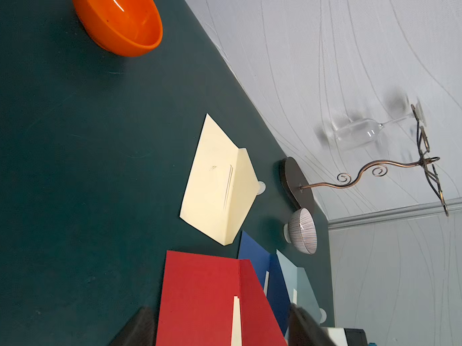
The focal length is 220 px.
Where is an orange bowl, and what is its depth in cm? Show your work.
Location: (122, 24)
Endpoints: (85, 28), (162, 28)
Size in pixels = 162 - 85 = 77 px
Physical size ≈ 10.1 cm
Distance from the camera = focal length × physical size / size in pixels = 220 × 10.1 / 77 = 28.9 cm
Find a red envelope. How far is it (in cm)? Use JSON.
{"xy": [204, 281], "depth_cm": 32.8}
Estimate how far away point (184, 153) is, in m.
0.379
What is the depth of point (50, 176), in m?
0.224
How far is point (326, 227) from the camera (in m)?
0.913
